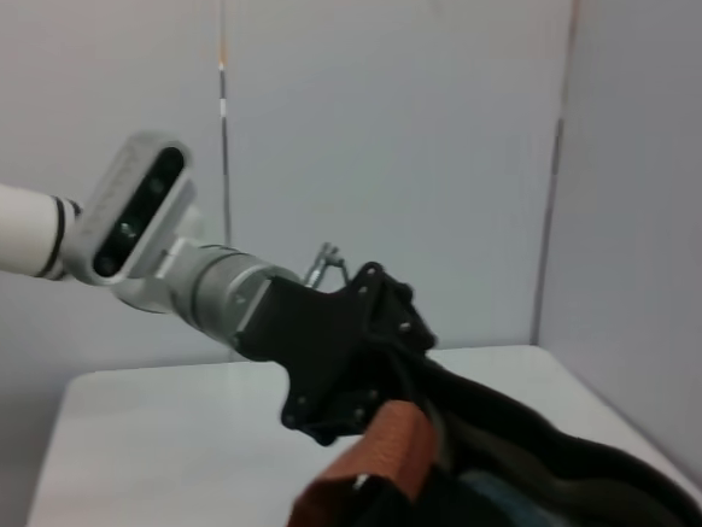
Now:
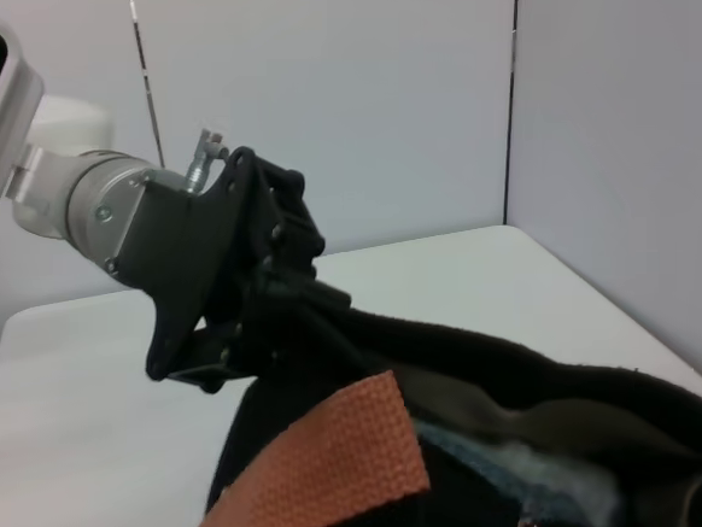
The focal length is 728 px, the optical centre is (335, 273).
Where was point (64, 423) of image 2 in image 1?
[121, 481]
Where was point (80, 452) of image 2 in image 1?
[135, 508]
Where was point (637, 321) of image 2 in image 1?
[655, 448]
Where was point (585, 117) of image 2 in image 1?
[616, 256]
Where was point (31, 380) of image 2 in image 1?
[92, 438]
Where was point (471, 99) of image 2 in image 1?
[512, 228]
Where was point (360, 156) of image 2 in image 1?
[406, 267]
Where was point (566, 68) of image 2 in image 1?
[601, 210]
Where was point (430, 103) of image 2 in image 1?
[474, 227]
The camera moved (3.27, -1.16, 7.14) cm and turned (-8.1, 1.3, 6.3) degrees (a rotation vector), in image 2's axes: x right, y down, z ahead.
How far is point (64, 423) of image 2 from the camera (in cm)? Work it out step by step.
In image 1: (121, 481)
Lens distortion: small
Without the rotation = (121, 481) rotated by (8.1, -1.3, -6.3) degrees = (128, 397)
Parallax in x = 128 - 64 = 64 px
Pixels from centre = 128 - 335 = -207 px
Depth = (focal length · move right - pixels from centre · move ahead) / parallax = (728 · 3.27 - (-207) · 7.14) / 64 = (2380.56 - (-1477.98)) / 64 = 3858.54 / 64 = 60.3 cm
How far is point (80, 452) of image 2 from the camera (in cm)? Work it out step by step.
In image 1: (135, 508)
Lens distortion: small
Without the rotation = (135, 508) rotated by (8.1, -1.3, -6.3) degrees = (145, 420)
Parallax in x = 145 - 80 = 65 px
Pixels from centre = 145 - 335 = -190 px
Depth = (focal length · move right - pixels from centre · move ahead) / parallax = (728 · 3.27 - (-190) · 7.14) / 65 = (2380.56 - (-1356.6)) / 65 = 3737.16 / 65 = 57.5 cm
